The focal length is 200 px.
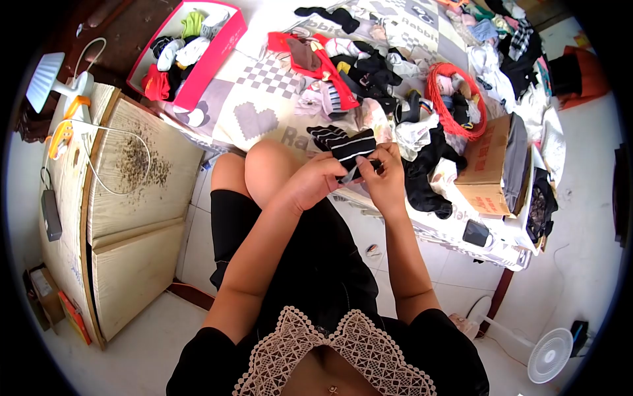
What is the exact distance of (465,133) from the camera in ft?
1.595

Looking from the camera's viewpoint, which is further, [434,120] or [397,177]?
[434,120]

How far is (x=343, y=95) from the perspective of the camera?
0.444m

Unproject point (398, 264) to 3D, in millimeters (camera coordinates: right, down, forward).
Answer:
(151, 128, 344)

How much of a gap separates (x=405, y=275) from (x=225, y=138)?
53.0 centimetres

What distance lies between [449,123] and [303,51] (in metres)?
0.469

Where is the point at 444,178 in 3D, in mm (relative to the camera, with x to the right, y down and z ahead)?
(404, -53, 555)

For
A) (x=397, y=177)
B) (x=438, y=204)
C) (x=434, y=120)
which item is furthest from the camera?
(x=438, y=204)

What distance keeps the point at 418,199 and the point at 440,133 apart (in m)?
0.220

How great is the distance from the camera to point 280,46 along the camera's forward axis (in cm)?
45.6

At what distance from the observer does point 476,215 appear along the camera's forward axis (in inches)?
23.44

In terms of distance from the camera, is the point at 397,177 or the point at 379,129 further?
the point at 379,129

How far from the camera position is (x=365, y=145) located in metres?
0.319

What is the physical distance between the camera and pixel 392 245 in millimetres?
341

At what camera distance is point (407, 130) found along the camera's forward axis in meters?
0.515

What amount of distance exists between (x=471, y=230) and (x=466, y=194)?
42.7 cm

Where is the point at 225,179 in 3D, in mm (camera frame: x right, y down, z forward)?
(-220, -38, 451)

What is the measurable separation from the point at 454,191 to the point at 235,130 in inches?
27.33

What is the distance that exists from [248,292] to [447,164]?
2.067 ft

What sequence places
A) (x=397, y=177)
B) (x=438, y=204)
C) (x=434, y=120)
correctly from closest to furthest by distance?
(x=397, y=177), (x=434, y=120), (x=438, y=204)

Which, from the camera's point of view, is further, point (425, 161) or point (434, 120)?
point (425, 161)

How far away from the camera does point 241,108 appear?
470 mm

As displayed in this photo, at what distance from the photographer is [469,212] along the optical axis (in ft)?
1.918
